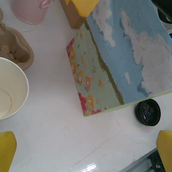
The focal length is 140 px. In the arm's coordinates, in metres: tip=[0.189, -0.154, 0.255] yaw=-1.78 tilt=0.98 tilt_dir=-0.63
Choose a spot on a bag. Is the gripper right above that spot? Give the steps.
Bag: at (141, 61)
Spot straight below the gripper: (24, 144)
Error right in the image ≈ 0.106 m
Error up in the image ≈ 0.108 m
Image right, in the arm's axes = (cos(yaw), sin(yaw)) = (cos(-1.78), sin(-1.78)) = (-0.208, -0.978)
Image up, in the arm's axes = (-sin(yaw), cos(yaw)) = (0.978, -0.208)
Move = error right × image right + error up × image up = 0.106 × (-0.208, -0.978) + 0.108 × (0.978, -0.208) = (0.084, -0.126) m
New position = tip + move = (0.189, -0.154) + (0.084, -0.126) = (0.273, -0.280) m
Distance to move = √(0.084² + (-0.126)²) = 0.151 m
Lined up (within 0.02 m)? 0.151 ≥ 0.02, so no
